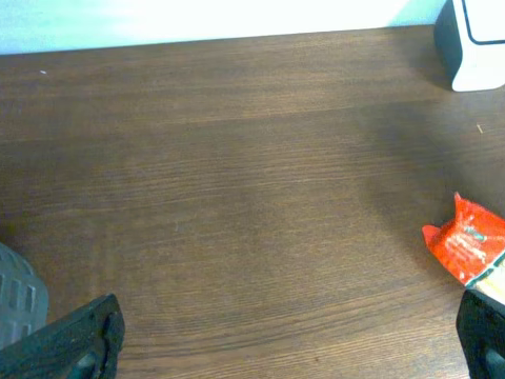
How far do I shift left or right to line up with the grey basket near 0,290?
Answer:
left: 223 millimeters
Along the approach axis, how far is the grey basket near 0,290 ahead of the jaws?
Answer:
roughly 127 millimeters
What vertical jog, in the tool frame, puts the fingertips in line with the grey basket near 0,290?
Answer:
down: 110 millimeters
